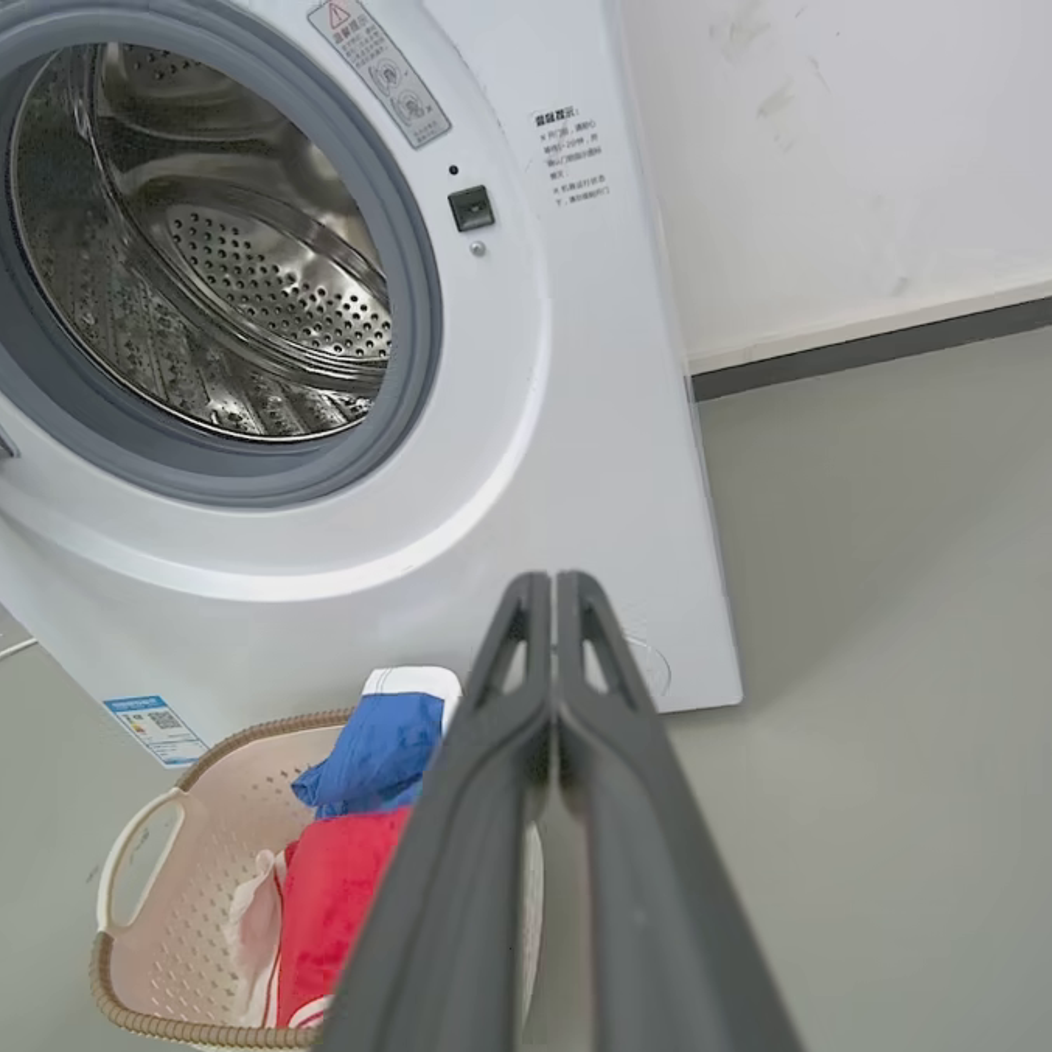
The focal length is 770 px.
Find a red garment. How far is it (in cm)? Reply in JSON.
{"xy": [342, 852], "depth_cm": 55.5}
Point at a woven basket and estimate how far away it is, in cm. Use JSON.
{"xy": [163, 968], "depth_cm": 55.4}
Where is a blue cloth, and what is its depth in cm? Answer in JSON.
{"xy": [364, 779], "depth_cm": 58.2}
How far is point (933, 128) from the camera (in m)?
0.903
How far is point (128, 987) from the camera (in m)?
0.511
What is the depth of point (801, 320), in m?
1.056
